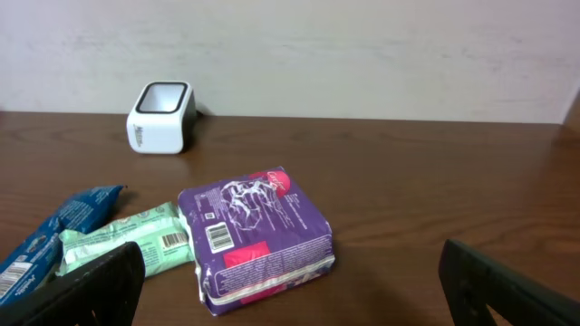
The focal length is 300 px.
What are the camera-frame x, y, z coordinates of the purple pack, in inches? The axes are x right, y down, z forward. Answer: -1.0, 2.4, 10.1
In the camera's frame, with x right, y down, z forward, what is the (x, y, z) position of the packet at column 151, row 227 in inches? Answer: -5.3, 2.6, 11.4
